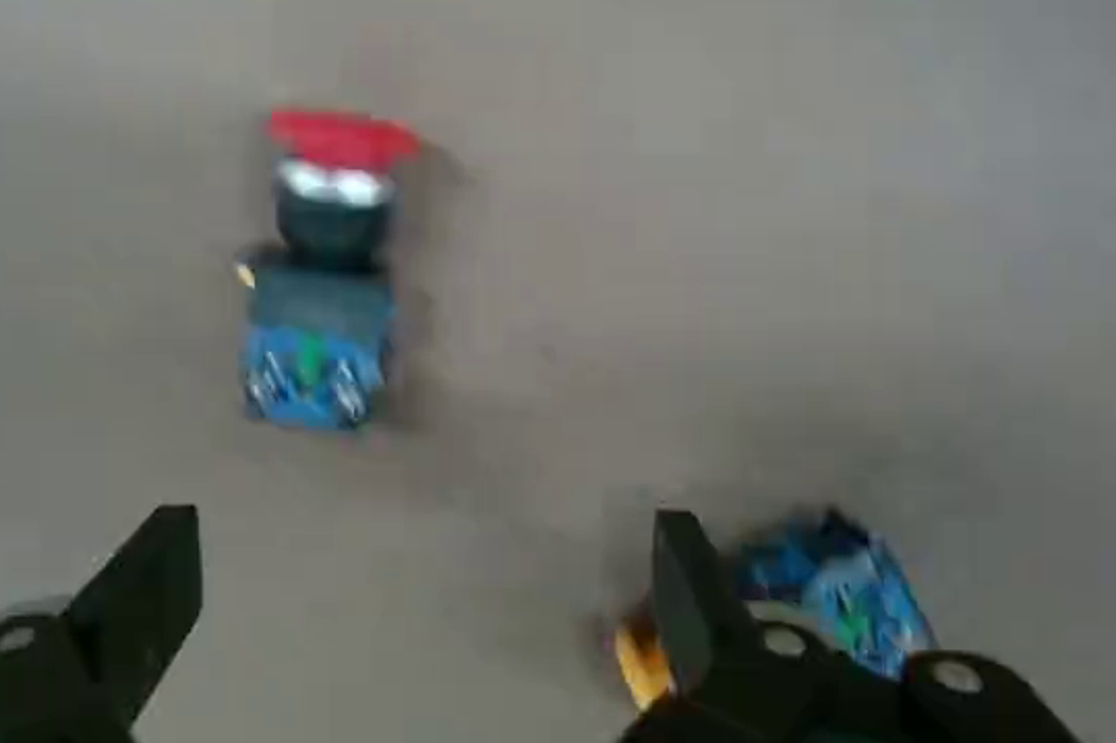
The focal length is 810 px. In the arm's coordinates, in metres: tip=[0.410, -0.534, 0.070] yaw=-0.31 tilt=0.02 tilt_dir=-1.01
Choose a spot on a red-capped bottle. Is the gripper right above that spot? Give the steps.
Red-capped bottle: pixel (319, 276)
Where the gripper would land: (444, 410)
Offset right in the picture ≈ -0.031 m
Offset up in the picture ≈ 0.041 m
Picture right, in the arm's axes = (cos(yaw), sin(yaw)) = (cos(-0.31), sin(-0.31)) = (0.952, -0.305)
Picture up, in the arm's axes = (-sin(yaw), cos(yaw)) = (0.305, 0.952)
Move = offset right × picture right + offset up × picture up = -0.031 × (0.952, -0.305) + 0.041 × (0.305, 0.952) = (-0.017, 0.048) m
Goal = tip + move = (0.410, -0.534) + (-0.017, 0.048) = (0.393, -0.486) m
Length of the move = √((-0.017)² + 0.048²) = 0.051 m
Lined up (within 0.02 m)? 0.051 ≥ 0.02, so no
